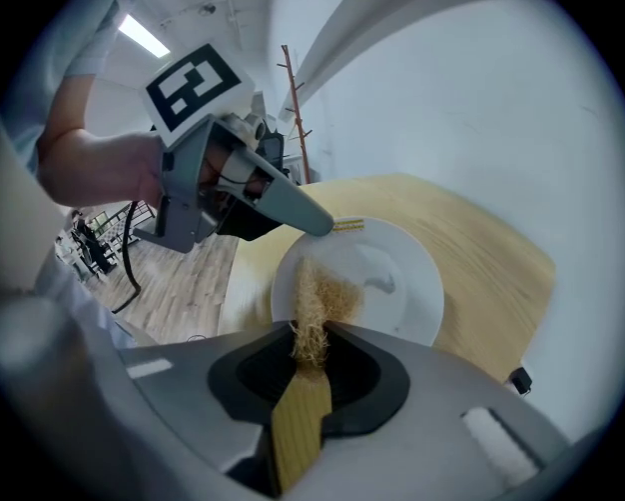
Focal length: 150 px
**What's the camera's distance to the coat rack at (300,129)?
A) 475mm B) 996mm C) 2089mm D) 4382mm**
B) 996mm

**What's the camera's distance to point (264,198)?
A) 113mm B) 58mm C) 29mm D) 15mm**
A) 113mm

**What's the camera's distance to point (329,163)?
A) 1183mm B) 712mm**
A) 1183mm

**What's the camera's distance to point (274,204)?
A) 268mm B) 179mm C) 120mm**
C) 120mm

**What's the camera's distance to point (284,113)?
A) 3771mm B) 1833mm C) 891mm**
B) 1833mm

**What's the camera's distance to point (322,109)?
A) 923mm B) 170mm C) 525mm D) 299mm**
A) 923mm

